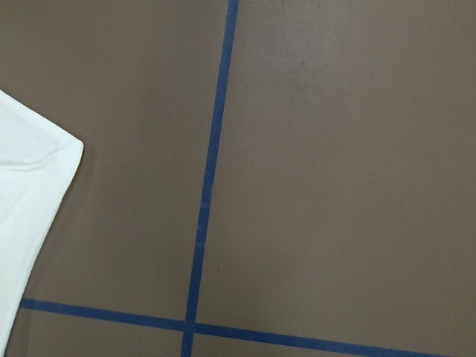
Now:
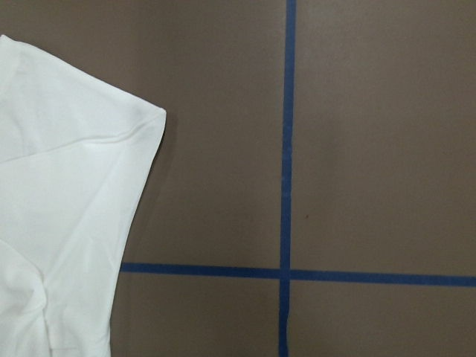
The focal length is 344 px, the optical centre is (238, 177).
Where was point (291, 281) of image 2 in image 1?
[195, 335]
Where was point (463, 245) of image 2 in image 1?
[371, 315]
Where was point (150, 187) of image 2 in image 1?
[59, 222]
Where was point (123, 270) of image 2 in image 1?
[23, 306]
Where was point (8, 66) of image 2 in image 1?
out of view
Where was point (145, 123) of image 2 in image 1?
[59, 154]
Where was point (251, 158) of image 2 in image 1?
[168, 202]
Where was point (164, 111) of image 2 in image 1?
[81, 143]
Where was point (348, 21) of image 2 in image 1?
[284, 70]
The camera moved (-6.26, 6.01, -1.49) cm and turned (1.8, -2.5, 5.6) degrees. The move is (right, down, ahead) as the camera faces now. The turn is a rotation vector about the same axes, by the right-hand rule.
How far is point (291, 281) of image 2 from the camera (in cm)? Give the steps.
In image 1: (195, 335)
Lens distortion: small
With the camera's turn undone = (195, 335) rotated by (-1.8, 2.5, -5.6) degrees = (226, 350)
Shift in y = 350 − 281 = 69 px
Pixels from centre = 350 − 177 = 173 px
Depth = (focal length × move down − pixels from centre × move ahead) ÷ shift = (344 × 6.01 − 173 × (-1.49)) ÷ 69 = (2067.44 − (-257.77)) ÷ 69 = 2325.21 ÷ 69 = 33.7 cm
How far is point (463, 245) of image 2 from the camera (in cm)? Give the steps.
In image 1: (371, 315)
Lens distortion: small
With the camera's turn undone = (371, 315) rotated by (-1.8, 2.5, -5.6) degrees = (404, 316)
Shift in y = 316 − 245 = 71 px
Pixels from centre = 316 − 177 = 139 px
Depth = (focal length × move down − pixels from centre × move ahead) ÷ shift = (344 × 6.01 − 139 × (-1.49)) ÷ 71 = (2067.44 − (-207.11)) ÷ 71 = 2274.55 ÷ 71 = 32.0 cm
